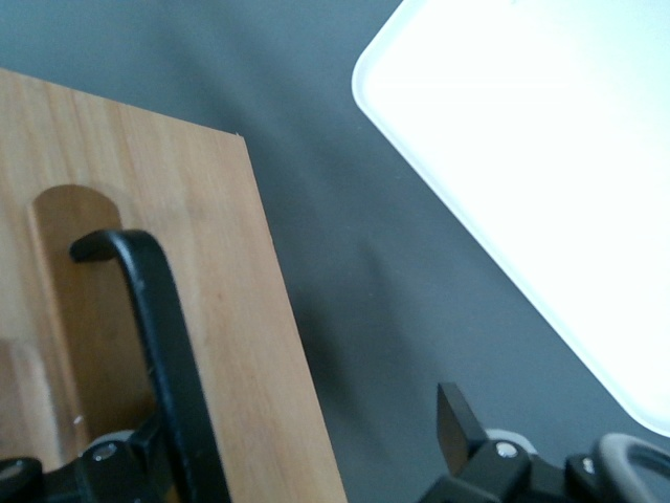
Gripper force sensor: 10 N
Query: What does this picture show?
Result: A light wooden board with rounded recesses and a bright white object with rounded corners are on a dark grey surface, with black gripper parts at the bottom edge.
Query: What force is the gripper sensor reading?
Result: The gripper force sensor reads 10 N.
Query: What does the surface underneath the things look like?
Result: It is a plain, dark blue-grey surface.
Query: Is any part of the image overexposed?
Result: Yes, the area at the upper right is washed out to nearly pure white.
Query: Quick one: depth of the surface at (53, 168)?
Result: 0.153 meters
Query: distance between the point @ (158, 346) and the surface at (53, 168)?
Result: 0.094 meters
